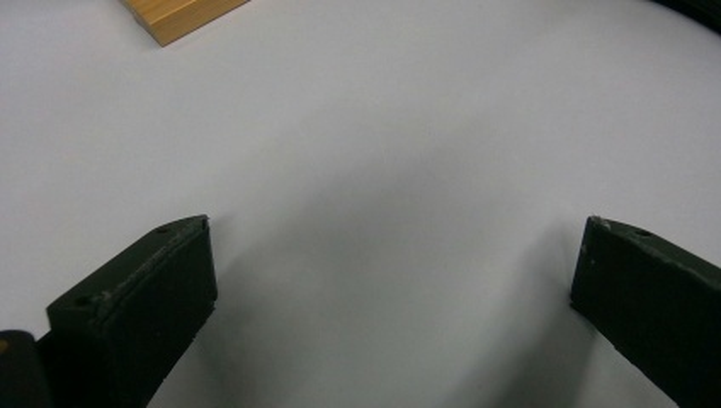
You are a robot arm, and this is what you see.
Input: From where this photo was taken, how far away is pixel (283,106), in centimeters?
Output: 12.8
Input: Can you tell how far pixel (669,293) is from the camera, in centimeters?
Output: 6.3
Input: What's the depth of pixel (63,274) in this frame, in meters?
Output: 0.104
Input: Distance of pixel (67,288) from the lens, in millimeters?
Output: 101
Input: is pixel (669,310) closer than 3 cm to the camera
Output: No.
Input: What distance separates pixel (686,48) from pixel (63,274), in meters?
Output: 0.224
